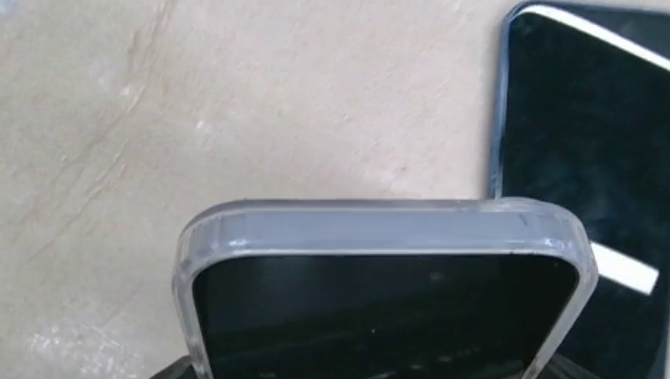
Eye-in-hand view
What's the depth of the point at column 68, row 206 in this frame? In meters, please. 0.22 m or so.
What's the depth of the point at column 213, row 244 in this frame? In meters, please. 0.09 m or so.
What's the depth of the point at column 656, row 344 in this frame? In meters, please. 0.22 m or so.
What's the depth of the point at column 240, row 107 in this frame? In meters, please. 0.23 m or so.
